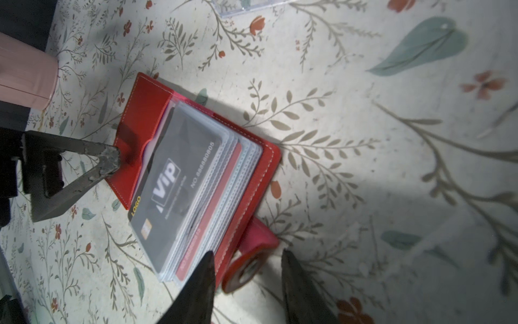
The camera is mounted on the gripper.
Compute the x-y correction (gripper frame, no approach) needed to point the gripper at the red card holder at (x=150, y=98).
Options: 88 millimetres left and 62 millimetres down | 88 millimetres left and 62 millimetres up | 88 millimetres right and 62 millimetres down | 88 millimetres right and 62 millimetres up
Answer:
88 millimetres left and 62 millimetres up
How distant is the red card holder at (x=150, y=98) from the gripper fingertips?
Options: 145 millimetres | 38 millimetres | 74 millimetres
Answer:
145 millimetres
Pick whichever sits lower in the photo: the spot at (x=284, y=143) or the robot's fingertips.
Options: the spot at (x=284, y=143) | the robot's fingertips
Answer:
the robot's fingertips
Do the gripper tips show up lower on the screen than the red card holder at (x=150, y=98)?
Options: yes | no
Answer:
yes
